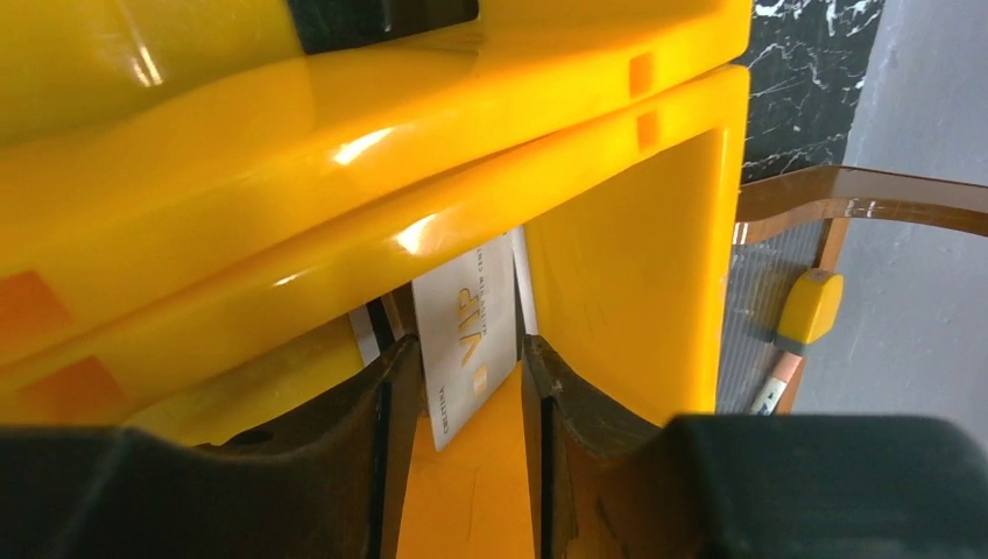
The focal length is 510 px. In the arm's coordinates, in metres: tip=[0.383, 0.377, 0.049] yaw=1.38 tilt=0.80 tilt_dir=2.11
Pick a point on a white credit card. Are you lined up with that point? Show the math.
White credit card: pixel (464, 291)
Where the gripper would land if it went straight down: (456, 336)
Gap right in the picture ≈ 0.004 m
Gap up in the picture ≈ 0.013 m
Picture right, in the arm's axes = (cos(yaw), sin(yaw)) = (cos(1.38), sin(1.38)) = (0.190, 0.982)
Picture up, in the arm's axes = (-sin(yaw), cos(yaw)) = (-0.982, 0.190)
Move = gap right × picture right + gap up × picture up = 0.004 × (0.190, 0.982) + 0.013 × (-0.982, 0.190) = (-0.012, 0.006) m
Goal = tip + move = (0.383, 0.377) + (-0.012, 0.006) = (0.371, 0.383) m
Length of the move = √((-0.012)² + 0.006²) = 0.013 m
Lined up (within 0.02 m)? 0.013 < 0.02, so yes
